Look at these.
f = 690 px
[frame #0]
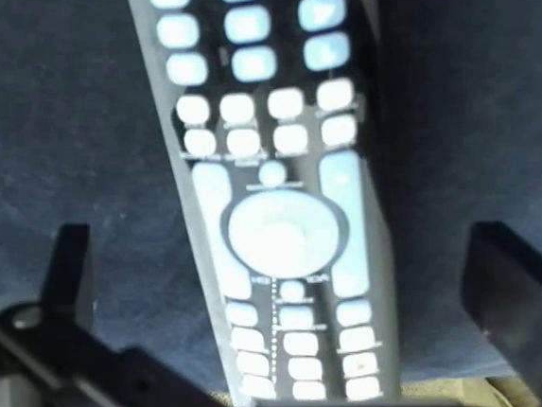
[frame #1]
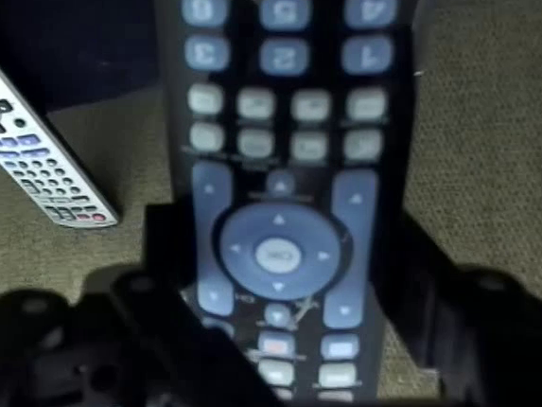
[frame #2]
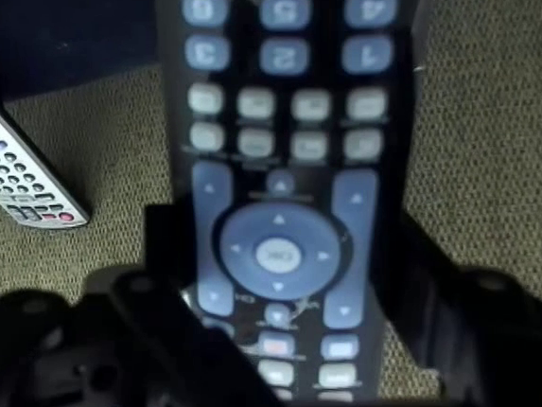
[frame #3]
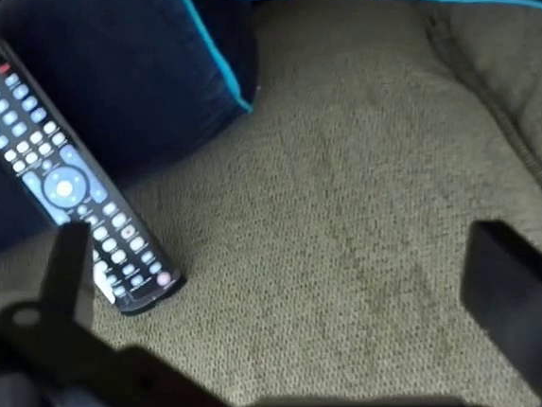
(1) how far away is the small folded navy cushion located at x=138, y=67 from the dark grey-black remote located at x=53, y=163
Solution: 76mm
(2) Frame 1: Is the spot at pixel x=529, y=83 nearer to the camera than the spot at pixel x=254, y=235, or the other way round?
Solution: the spot at pixel x=254, y=235
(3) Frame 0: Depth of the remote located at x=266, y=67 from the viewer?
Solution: 138mm
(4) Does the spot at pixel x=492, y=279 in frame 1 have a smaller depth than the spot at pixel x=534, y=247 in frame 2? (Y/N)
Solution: Y
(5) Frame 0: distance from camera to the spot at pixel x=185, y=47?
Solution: 137mm
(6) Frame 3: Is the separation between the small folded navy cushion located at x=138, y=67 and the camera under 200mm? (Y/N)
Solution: N
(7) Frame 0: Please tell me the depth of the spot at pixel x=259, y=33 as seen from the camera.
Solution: 134mm
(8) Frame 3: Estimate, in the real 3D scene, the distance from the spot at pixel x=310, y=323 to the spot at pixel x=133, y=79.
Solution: 181mm
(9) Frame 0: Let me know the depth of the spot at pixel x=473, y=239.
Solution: 166mm
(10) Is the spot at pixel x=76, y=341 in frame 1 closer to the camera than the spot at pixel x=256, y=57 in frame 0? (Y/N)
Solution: Y
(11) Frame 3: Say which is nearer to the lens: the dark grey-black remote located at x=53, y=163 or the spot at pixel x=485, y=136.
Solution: the dark grey-black remote located at x=53, y=163
